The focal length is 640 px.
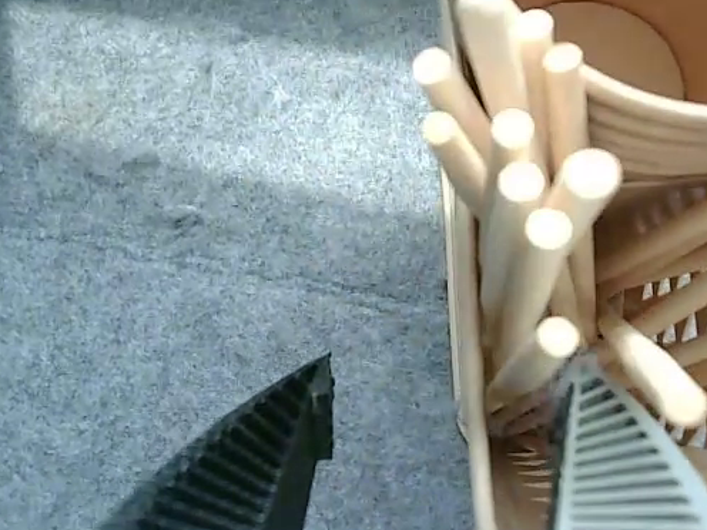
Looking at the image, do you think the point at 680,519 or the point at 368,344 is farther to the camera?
the point at 368,344

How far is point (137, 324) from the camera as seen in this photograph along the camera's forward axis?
220 mm

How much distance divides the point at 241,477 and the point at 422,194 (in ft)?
0.417

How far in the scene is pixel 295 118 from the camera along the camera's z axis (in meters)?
0.209

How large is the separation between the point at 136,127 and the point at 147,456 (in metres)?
0.111

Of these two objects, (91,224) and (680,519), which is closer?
(680,519)

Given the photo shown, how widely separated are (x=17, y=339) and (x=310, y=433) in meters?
0.150

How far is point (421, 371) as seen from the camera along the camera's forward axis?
0.208m

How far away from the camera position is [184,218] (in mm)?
215

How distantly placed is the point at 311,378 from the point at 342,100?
0.359 feet

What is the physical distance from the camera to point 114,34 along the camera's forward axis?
21.5cm

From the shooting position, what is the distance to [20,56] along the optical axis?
8.65 inches

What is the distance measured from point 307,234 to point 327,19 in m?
0.068

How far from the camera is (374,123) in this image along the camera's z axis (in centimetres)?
20.6

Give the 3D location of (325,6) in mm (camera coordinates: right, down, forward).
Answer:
(-9, -82, 207)

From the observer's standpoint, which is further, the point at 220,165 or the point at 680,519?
the point at 220,165

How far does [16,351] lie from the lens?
225mm

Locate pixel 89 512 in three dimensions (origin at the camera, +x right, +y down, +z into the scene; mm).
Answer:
(-92, 86, 226)

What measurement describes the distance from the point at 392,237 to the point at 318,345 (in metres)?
0.043

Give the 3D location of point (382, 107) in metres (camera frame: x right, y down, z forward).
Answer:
(0.009, -0.050, 0.206)

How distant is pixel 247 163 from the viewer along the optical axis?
212 millimetres
